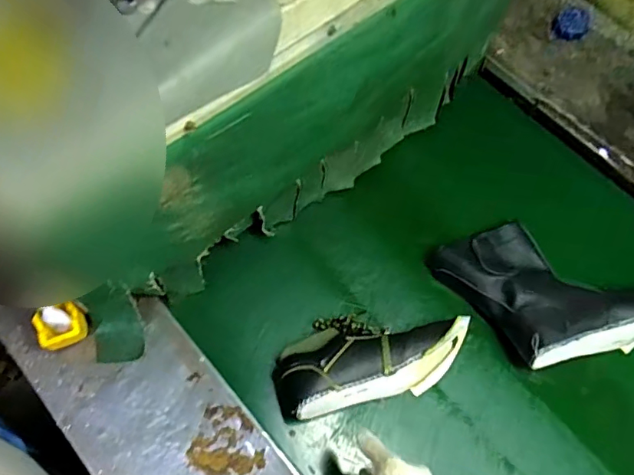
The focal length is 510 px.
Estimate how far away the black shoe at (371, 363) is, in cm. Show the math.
Opposite edges: (271, 377), (468, 331)
Physical size parallel to the image plane: about 31.1 cm
Size in the image = sqrt((468 - 271)^2 + (377 - 331)^2) = 202 px
Depth = focal length * physical size / size in the image = 510 * 31.1 / 202 = 78.5 cm
